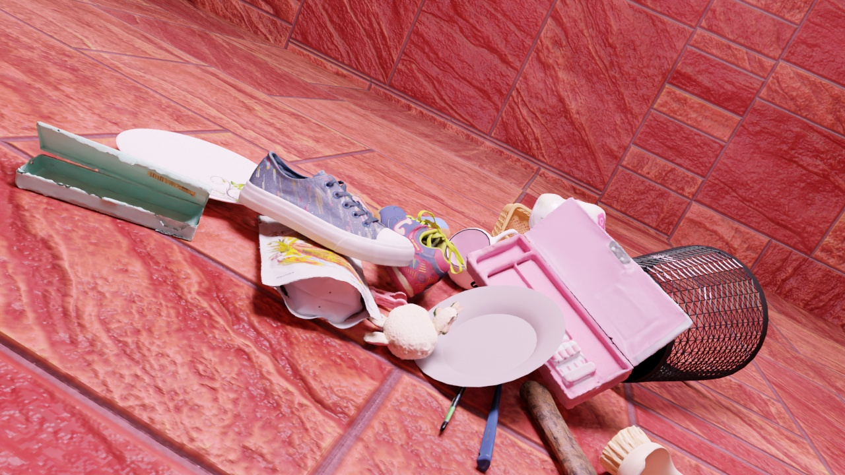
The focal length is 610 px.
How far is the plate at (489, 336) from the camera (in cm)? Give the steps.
Opposite edges: (415, 361), (564, 319)
Physical size across the view ≈ 17.3 cm
Apparent size = √((564 - 415)² + (361 - 319)²) = 155 px
Depth = focal length × physical size / apparent size = 610 × 17.3 / 155 = 68.1 cm
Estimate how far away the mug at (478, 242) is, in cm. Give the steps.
Opposite edges: (510, 228), (464, 289)
Physical size across the view ≈ 11.8 cm
Apparent size = √((510 - 464)² + (289 - 228)²) = 76 px
Depth = focal length × physical size / apparent size = 610 × 11.8 / 76 = 94.7 cm
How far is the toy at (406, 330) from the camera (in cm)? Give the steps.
Opposite edges: (363, 338), (461, 308)
Physical size across the view ≈ 11.2 cm
Apparent size = √((461 - 363)² + (338 - 308)²) = 102 px
Depth = focal length × physical size / apparent size = 610 × 11.2 / 102 = 67.0 cm
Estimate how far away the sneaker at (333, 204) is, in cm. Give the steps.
Opposite edges: (251, 173), (414, 255)
Physical size across the view ≈ 22.6 cm
Apparent size = √((414 - 251)² + (255 - 173)²) = 182 px
Depth = focal length × physical size / apparent size = 610 × 22.6 / 182 = 75.7 cm
